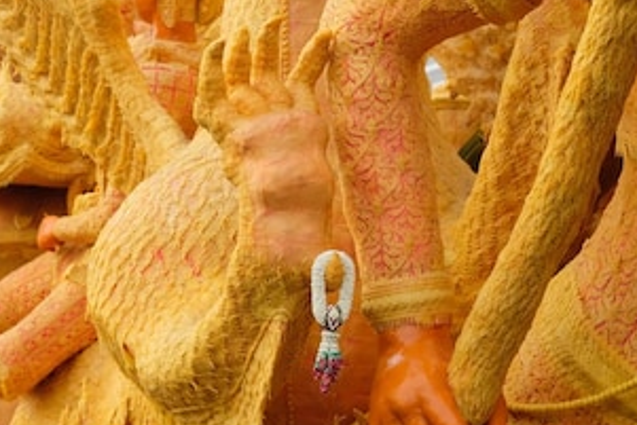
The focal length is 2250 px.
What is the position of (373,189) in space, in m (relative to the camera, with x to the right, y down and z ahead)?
(0.09, -0.04, 3.77)

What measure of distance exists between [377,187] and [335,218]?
0.45m

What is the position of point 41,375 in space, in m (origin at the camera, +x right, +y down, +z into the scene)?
(-0.66, 0.39, 5.37)

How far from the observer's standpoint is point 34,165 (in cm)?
568

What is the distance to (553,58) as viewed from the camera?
4120 millimetres

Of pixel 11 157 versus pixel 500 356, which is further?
pixel 11 157

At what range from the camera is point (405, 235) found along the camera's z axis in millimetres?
3746

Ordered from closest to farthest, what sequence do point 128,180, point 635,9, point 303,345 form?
point 635,9
point 303,345
point 128,180

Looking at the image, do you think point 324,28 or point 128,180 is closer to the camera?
point 324,28

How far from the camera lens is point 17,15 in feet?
17.5

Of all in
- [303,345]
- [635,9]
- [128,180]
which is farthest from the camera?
[128,180]

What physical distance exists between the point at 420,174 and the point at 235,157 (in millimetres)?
334

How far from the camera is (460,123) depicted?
17.6ft

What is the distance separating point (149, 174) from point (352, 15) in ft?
4.02

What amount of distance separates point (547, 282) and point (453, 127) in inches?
68.8

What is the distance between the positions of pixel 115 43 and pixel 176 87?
0.28 metres

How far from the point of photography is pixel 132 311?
434 cm

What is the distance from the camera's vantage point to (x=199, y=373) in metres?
4.02

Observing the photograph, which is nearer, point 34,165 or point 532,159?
point 532,159

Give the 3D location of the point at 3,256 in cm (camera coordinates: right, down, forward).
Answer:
(-85, 12, 601)

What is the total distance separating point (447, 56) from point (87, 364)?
1.12m

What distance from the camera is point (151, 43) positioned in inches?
210

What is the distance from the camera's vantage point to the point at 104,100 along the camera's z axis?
5111 millimetres
